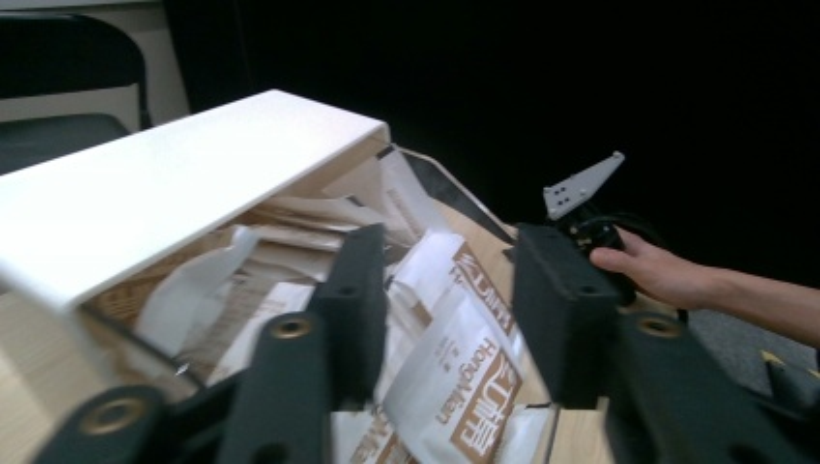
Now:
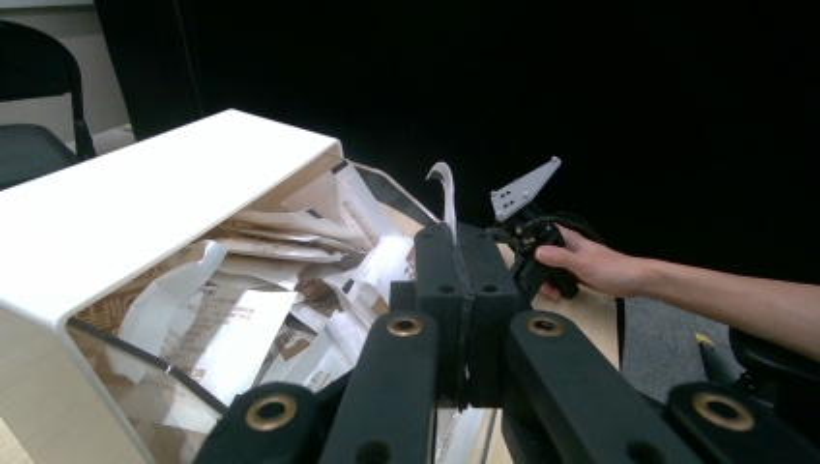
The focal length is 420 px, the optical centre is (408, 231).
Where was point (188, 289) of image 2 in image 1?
[215, 277]
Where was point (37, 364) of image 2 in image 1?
[55, 350]
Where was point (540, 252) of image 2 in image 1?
[596, 254]
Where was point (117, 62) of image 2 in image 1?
[179, 55]
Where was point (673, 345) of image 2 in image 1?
[737, 362]
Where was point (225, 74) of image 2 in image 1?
[278, 66]
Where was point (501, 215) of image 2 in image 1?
[555, 213]
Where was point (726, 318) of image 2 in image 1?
[812, 339]
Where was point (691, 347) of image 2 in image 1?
[756, 365]
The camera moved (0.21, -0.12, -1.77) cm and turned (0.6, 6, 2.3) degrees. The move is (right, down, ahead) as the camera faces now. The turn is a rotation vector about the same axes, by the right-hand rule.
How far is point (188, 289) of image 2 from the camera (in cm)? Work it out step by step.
Match in image 1: (215, 277)
Lens distortion: small
Without the rotation = (215, 277) rotated by (-0.6, -6, -2.3) degrees = (161, 293)
Parallax in x = 161 - 188 = -27 px
Pixels from centre = 161 - 408 = -247 px
Depth = (focal length · move right - pixels from centre · move ahead) / parallax = (420 · 0.21 - (-247) · (-1.77)) / (-27) = (88.2 - 437.19) / (-27) = -348.99 / (-27) = 12.9 cm
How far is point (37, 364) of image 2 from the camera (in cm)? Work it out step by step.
Match in image 1: (55, 350)
Lens distortion: small
Without the rotation = (55, 350) rotated by (-0.6, -6, -2.3) degrees = (-23, 384)
Parallax in x = -23 - 37 = -60 px
Pixels from centre = -23 - 408 = -431 px
Depth = (focal length · move right - pixels from centre · move ahead) / parallax = (420 · 0.21 - (-431) · (-1.77)) / (-60) = (88.2 - 762.87) / (-60) = -674.67 / (-60) = 11.2 cm
